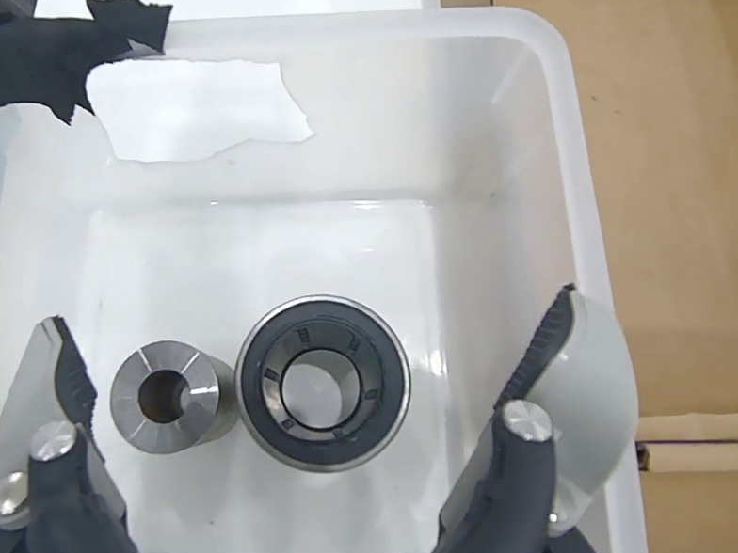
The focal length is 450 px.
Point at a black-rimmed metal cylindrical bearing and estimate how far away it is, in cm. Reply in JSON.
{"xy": [338, 337], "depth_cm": 14.5}
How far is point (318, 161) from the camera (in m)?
0.189
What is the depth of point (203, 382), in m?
0.151
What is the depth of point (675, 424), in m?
0.125
